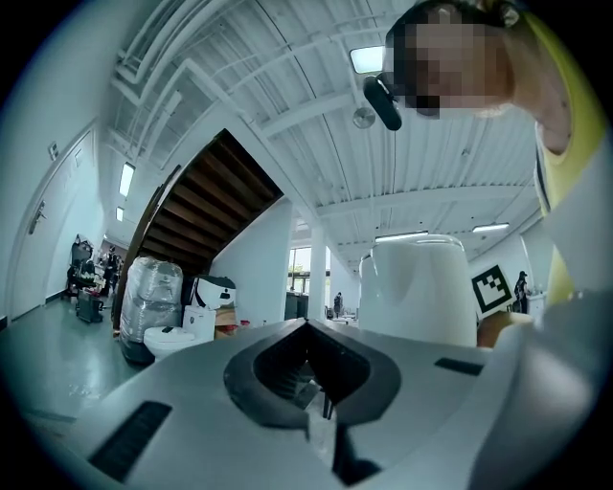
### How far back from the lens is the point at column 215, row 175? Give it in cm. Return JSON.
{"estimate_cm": 161.7}

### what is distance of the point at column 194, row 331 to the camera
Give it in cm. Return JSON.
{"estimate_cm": 112.3}

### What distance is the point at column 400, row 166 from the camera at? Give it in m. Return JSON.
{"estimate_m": 1.667}

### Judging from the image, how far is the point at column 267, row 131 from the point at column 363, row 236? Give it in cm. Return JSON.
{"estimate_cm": 323.8}

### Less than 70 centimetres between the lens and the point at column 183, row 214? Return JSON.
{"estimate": false}

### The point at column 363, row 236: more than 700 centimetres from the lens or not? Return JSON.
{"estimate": false}

